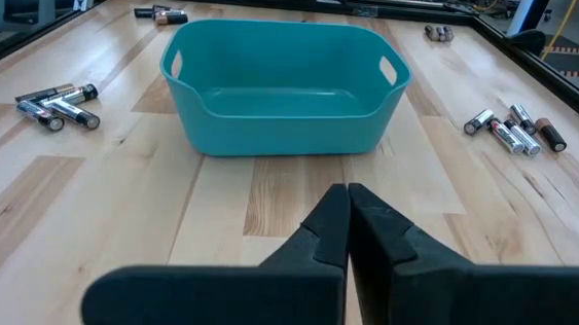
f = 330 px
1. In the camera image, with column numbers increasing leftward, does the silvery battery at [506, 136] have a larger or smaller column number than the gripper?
smaller
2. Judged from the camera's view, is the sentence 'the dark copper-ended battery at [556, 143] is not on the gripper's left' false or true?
true
